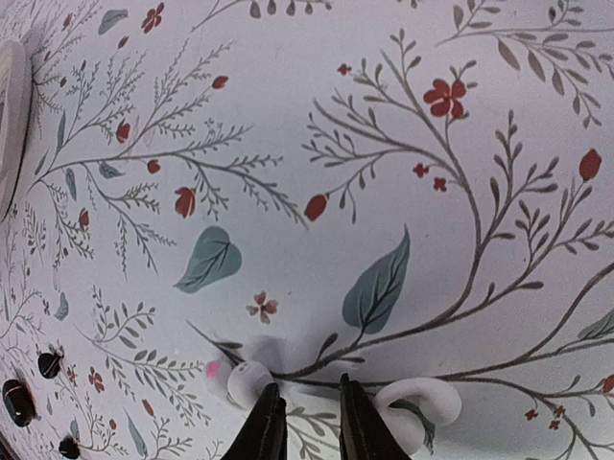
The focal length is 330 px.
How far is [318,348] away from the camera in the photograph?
99 millimetres

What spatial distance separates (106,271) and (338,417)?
12.4cm

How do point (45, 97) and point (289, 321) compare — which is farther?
point (45, 97)

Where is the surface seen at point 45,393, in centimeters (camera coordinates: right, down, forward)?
(-21.8, 13.7, 18.6)

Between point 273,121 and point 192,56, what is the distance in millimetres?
53

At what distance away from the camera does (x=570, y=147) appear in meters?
0.07

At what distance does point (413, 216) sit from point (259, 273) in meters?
0.05

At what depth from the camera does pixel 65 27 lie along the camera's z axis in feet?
0.55

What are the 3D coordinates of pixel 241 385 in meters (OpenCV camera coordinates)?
(-0.021, 0.050, 0.094)

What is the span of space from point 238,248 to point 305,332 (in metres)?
0.04

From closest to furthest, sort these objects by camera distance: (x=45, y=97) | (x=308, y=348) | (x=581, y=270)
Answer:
(x=581, y=270) < (x=308, y=348) < (x=45, y=97)

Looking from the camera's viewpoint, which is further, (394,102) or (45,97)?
(45,97)

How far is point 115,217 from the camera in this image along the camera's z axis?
0.13 meters

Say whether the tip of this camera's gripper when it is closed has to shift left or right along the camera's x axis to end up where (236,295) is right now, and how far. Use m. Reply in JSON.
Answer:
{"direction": "left", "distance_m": 0.026}

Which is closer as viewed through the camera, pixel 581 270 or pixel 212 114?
pixel 581 270

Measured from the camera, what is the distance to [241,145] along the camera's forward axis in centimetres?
10.8

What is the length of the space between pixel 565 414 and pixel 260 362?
0.11 m

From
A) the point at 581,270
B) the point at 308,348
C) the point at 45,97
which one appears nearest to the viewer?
the point at 581,270

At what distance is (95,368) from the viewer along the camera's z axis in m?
0.15

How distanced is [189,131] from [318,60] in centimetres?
5.6

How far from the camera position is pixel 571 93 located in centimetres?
6.9

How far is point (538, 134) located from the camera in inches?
2.91

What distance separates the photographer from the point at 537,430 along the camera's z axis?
0.237 feet

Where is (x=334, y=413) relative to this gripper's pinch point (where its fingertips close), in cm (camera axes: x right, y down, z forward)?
(0.7, 1.0, 0.4)

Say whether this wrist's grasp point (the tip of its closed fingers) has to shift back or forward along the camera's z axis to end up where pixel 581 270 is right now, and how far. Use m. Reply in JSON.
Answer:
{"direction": "back", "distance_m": 0.024}

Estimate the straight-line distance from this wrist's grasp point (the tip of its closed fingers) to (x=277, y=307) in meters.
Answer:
0.03

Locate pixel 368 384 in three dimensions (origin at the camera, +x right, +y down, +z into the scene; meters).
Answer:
(0.019, 0.049, 0.093)
